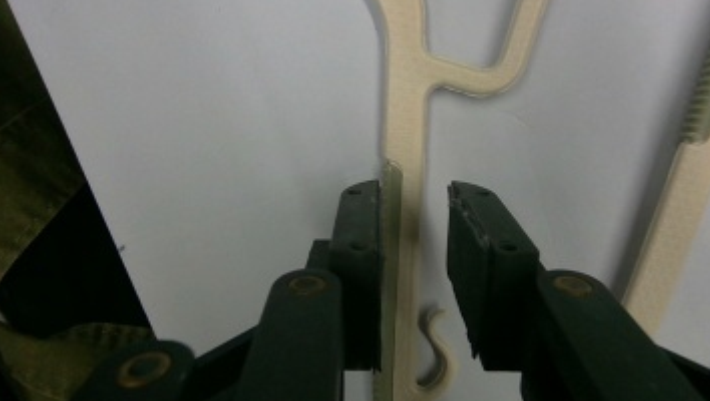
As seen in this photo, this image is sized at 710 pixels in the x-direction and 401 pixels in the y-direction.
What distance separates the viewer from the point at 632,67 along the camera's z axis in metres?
0.11

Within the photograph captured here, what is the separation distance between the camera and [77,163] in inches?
6.94

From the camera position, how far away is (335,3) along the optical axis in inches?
4.45

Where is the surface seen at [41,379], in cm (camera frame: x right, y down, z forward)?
(-12.0, 6.9, 17.4)

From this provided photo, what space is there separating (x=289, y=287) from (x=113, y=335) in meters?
0.16

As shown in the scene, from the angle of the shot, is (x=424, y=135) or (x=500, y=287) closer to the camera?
(x=500, y=287)

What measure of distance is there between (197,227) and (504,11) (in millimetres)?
102

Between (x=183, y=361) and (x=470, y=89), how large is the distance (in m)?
0.09

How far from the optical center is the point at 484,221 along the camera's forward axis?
0.08 meters

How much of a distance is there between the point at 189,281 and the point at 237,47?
6.7cm

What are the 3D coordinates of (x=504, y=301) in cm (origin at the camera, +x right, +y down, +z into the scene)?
(2.4, 1.7, 7.0)

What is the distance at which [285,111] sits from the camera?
11.8 centimetres

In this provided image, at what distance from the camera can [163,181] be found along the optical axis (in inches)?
4.87

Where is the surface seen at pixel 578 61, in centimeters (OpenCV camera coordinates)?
(5.9, -3.7, 11.1)

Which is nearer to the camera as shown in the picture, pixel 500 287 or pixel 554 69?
pixel 500 287

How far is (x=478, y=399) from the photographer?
5.04 inches

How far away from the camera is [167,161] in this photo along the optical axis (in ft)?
0.40

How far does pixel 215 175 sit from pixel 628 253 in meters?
0.12

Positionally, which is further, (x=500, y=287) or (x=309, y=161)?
(x=309, y=161)

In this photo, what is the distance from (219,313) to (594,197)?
4.38 inches

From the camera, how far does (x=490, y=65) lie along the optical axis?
0.370 feet
